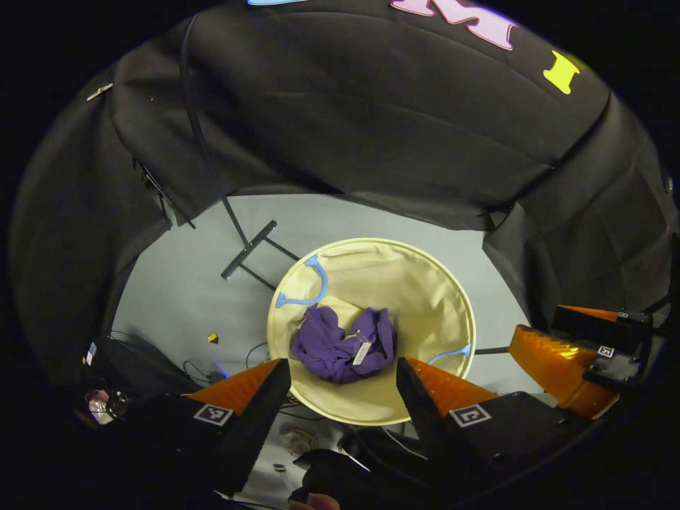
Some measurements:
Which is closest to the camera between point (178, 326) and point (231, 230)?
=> Point (178, 326).
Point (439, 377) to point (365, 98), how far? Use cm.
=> About 56.2 centimetres.
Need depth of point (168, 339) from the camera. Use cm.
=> About 53.2 centimetres.
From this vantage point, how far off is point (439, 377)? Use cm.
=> About 10.5 centimetres.
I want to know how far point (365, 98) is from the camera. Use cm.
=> About 39.4 centimetres.
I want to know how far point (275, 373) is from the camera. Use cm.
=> About 12.1 centimetres.
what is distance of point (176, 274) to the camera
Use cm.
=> About 64.4 centimetres.
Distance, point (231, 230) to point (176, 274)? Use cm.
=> About 28.1 centimetres.
